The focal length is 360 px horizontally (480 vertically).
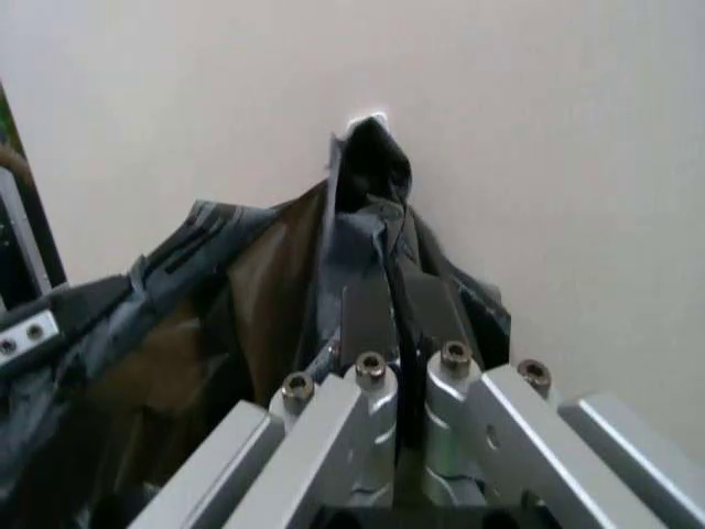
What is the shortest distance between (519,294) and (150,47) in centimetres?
52.6

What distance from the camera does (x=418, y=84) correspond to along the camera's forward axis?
38.6 cm

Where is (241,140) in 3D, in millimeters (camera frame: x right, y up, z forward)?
(-141, 123, 469)

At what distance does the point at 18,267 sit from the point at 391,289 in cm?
145.0

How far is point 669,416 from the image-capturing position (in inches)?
14.98

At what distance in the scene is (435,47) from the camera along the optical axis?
37.2 centimetres

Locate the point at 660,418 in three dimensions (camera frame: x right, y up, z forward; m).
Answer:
(0.338, -0.124, 0.384)

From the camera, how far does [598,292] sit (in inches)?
14.77

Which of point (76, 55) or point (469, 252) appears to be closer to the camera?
point (469, 252)

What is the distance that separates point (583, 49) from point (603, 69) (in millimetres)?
23

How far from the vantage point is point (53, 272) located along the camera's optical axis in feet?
3.765

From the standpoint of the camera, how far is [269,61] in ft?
1.417

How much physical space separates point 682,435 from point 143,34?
2.427 ft

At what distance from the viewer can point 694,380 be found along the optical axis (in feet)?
1.199

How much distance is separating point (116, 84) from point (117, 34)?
1.99 inches

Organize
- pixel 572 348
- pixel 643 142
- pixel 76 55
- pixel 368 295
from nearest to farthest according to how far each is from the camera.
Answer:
pixel 368 295 < pixel 643 142 < pixel 572 348 < pixel 76 55

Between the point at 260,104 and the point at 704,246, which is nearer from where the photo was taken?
the point at 704,246

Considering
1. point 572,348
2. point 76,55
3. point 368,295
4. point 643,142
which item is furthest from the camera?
point 76,55

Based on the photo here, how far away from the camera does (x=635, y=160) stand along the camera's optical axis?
339 millimetres

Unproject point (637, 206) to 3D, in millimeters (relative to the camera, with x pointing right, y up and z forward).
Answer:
(283, 43, 347)

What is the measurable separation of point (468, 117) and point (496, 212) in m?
0.082

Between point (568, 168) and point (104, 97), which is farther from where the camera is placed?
point (104, 97)

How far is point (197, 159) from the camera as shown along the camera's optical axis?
49.8cm
